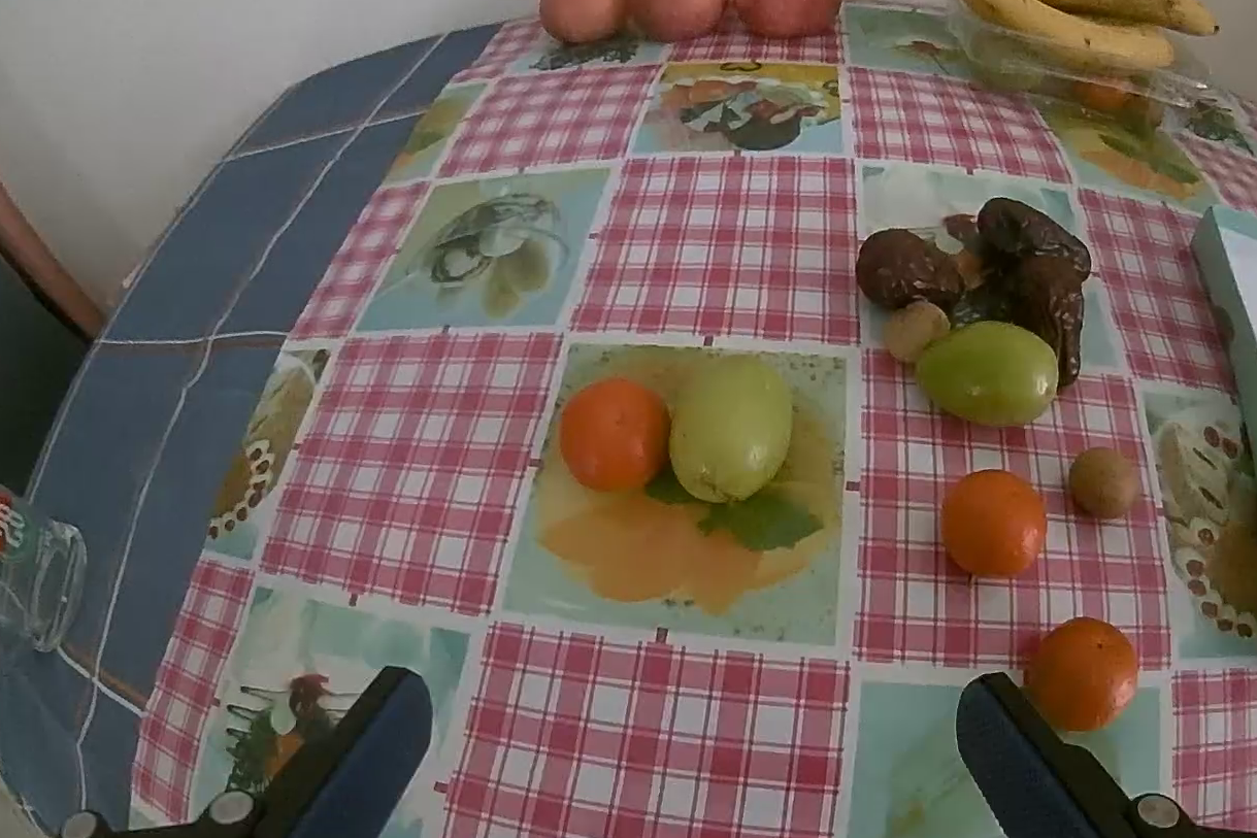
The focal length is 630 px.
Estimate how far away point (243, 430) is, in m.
0.27
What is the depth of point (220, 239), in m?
0.36
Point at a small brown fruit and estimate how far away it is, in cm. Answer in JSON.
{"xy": [1103, 481], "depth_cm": 18.3}
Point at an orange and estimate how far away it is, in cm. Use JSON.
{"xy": [614, 433], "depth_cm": 20.4}
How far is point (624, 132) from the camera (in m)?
0.32
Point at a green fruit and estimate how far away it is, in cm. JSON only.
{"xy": [732, 430], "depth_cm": 19.6}
